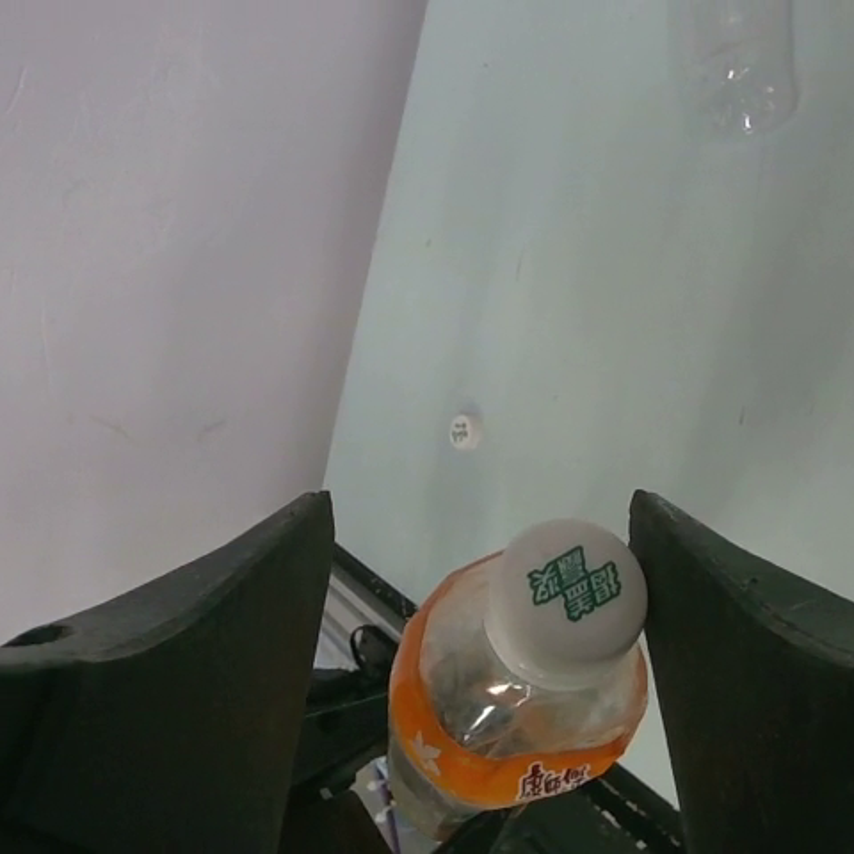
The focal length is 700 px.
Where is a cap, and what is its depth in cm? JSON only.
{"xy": [566, 614], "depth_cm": 12.6}
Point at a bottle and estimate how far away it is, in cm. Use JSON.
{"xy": [518, 680], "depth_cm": 13.6}
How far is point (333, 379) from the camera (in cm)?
83.7
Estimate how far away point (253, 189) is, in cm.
72.5
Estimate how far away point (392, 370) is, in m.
0.71
